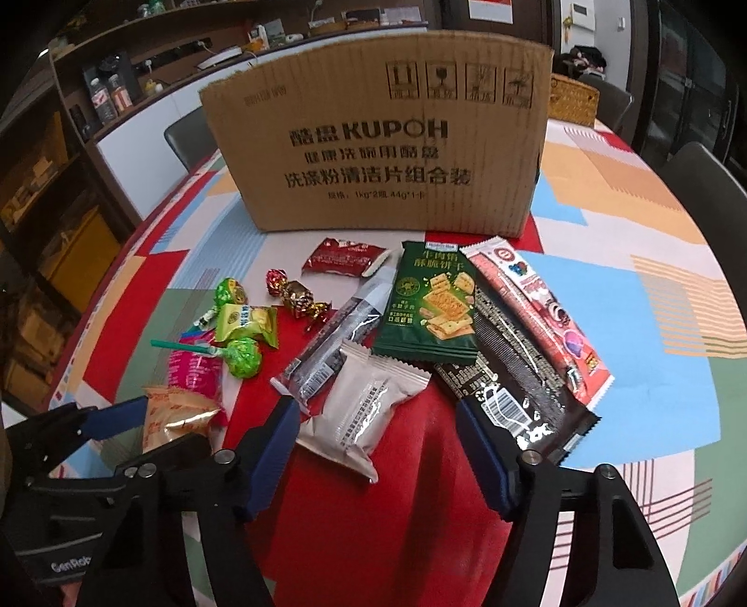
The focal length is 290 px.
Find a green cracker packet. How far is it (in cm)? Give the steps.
Pixel: (426, 321)
Opposite edges: (389, 298), (473, 305)
Apparent size = sqrt((473 - 389)^2 + (305 - 298)^2) = 84 px
Physical size: about 4.6 cm
Distance from the camera = focal length * physical size / apparent size = 290 * 4.6 / 84 = 15.9 cm
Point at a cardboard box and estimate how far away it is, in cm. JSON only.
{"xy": [411, 131], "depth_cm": 14.5}
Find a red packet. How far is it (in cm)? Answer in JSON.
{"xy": [507, 271], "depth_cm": 16.1}
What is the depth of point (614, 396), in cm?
12.8
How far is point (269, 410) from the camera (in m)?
0.157
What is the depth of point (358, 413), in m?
0.124
